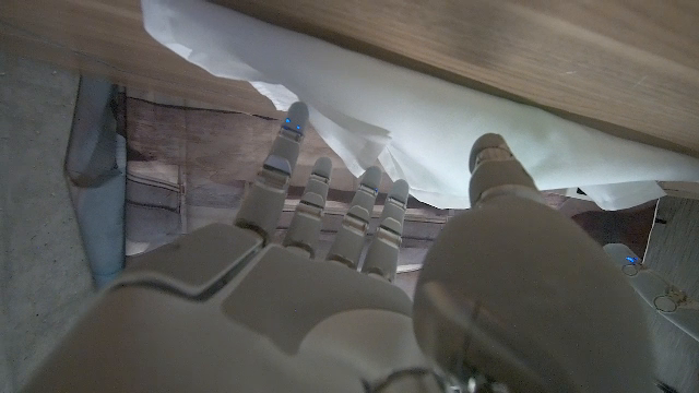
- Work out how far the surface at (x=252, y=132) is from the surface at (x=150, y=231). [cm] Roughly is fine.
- 38cm
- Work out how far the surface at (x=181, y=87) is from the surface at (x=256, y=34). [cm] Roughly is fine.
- 42cm
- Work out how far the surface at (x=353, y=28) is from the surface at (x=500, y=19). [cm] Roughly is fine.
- 6cm
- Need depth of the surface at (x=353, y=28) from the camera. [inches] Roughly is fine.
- 5in
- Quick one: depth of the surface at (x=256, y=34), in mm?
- 120mm
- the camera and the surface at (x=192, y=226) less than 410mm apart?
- no
